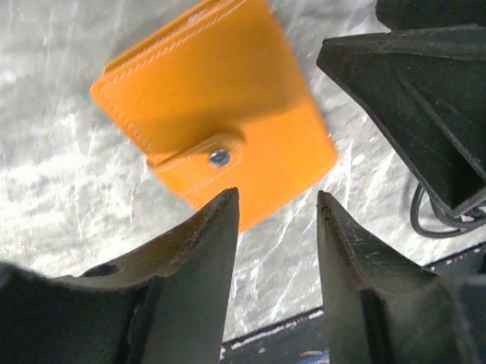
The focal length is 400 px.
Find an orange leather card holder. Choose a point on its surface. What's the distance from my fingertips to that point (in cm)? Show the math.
Where the fingertips would meet: at (277, 198), depth ≈ 14.9 cm
Orange leather card holder: at (203, 93), depth ≈ 15.6 cm
Ahead = object depth - fingertip depth = 15.6 - 14.9 = 0.7 cm
Right of the fingertips ≈ -2.9 cm
Down from the fingertips ≈ -4.0 cm
Total distance = sqrt(ahead^2 + right^2 + down^2) = sqrt(0.7^2 + (-2.9)^2 + (-4.0)^2) = 5.0 cm
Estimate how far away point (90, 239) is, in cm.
19.3
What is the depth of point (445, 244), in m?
0.356
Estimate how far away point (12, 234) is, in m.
0.174
